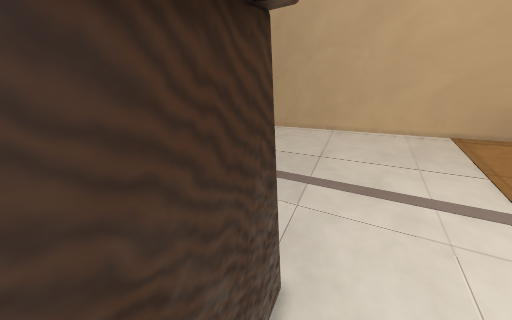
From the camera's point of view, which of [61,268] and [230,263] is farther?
[230,263]

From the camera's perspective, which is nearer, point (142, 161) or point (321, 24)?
point (142, 161)

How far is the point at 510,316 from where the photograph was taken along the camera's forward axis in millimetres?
512

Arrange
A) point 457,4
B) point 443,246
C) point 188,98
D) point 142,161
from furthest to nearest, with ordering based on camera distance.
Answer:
point 457,4 > point 443,246 > point 188,98 > point 142,161

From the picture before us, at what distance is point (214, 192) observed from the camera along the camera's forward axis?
8.98 inches

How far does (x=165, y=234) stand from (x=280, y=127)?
2065 millimetres

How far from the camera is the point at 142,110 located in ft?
0.45

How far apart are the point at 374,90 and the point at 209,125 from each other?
1.88 metres

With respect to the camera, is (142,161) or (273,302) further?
(273,302)

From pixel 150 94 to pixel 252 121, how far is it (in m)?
0.16

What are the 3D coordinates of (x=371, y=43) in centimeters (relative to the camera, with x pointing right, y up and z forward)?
(92.9, 93.7, 149.9)

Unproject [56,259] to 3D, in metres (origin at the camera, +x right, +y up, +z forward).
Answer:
(-0.115, -0.058, 0.108)

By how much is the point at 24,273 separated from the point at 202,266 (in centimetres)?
16.0

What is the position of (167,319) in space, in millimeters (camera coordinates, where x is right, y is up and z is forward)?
(-91, -163, 191)

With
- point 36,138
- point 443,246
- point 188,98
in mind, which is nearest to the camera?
point 36,138

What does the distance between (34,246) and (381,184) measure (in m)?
1.29

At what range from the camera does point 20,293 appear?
0.10 meters

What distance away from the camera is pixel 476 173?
42.78 inches

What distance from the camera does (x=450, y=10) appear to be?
124.2 cm

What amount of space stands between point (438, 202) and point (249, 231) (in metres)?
1.06

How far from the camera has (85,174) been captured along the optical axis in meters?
0.11

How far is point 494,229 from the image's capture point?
29.64 inches

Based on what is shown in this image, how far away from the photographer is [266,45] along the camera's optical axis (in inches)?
11.31
